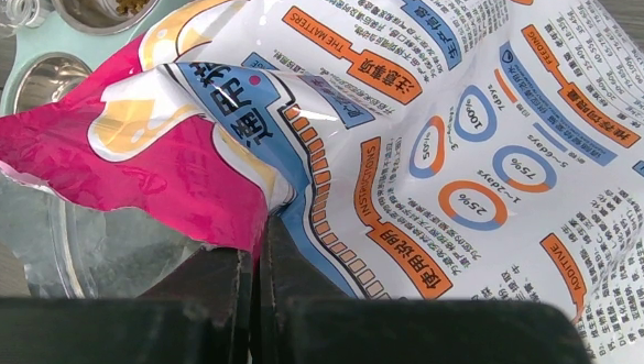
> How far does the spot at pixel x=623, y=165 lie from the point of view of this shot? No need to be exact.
About 215 mm from the camera.
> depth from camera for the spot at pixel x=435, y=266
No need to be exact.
Estimated at 175 mm.
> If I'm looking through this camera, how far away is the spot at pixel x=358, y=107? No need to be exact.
158 mm, roughly.
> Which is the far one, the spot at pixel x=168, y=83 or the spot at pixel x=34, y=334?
The spot at pixel x=168, y=83, by depth.
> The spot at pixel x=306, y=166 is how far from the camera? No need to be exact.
That's 146 mm.
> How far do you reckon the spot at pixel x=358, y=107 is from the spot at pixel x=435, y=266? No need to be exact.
Best guess: 64 mm.
